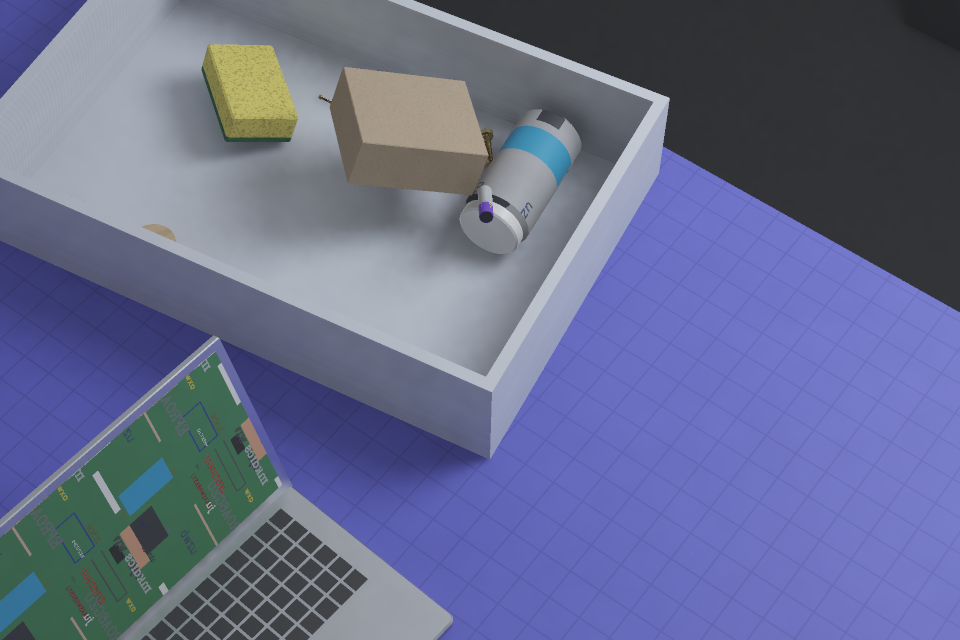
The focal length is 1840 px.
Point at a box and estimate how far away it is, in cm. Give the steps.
Location: (407, 132)
Edges: (334, 124), (482, 138)
Span in the image = √((482 − 334)² + (138 − 124)²) = 149 px
Actual span ≈ 15.1 cm
Depth = focal length × actual span ÷ span in the image = 1840 × 15.1 ÷ 149 = 186.5 cm
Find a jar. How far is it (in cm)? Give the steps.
Location: (522, 180)
Edges: (479, 245), (562, 117)
Span in the image = √((562 − 479)² + (245 − 117)²) = 153 px
Actual span ≈ 16.2 cm
Depth = focal length × actual span ÷ span in the image = 1840 × 16.2 ÷ 153 = 194.8 cm
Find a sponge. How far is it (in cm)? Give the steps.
Location: (249, 93)
Edges: (213, 105), (284, 81)
Span in the image = √((284 − 213)² + (105 − 81)²) = 75 px
Actual span ≈ 8.1 cm
Depth = focal length × actual span ÷ span in the image = 1840 × 8.1 ÷ 75 = 198.7 cm
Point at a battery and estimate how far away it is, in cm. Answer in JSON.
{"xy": [485, 204], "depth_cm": 181.7}
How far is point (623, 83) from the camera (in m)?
1.881
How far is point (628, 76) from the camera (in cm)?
309.9
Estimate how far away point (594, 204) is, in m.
1.791
